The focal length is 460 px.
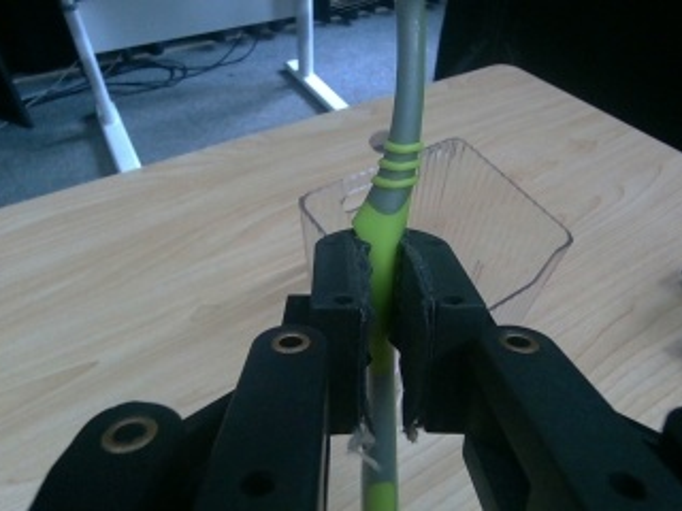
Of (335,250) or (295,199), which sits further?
(295,199)

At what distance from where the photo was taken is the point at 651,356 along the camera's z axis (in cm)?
30.7

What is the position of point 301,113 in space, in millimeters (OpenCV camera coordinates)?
(-140, -502, 1632)

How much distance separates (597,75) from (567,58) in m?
0.11

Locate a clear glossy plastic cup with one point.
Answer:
[480, 213]

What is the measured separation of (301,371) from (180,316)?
0.898 feet

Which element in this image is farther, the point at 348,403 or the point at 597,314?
the point at 597,314

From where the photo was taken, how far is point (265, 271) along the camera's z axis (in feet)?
1.14

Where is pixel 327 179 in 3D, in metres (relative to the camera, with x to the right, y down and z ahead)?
(-0.013, -0.070, 0.427)

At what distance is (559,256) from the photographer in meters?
0.23

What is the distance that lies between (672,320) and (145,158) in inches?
55.85

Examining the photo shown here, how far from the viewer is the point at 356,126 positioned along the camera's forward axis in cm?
49.4

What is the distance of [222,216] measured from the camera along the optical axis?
38.9 cm

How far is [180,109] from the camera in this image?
1.62m

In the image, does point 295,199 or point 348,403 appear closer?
point 348,403

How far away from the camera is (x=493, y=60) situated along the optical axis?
4.847 ft

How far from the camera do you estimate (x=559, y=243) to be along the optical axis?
237 millimetres

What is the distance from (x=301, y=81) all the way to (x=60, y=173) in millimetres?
886

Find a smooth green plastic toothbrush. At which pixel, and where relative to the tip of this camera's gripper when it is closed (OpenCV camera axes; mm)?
(384, 224), offset (1, -13, -11)
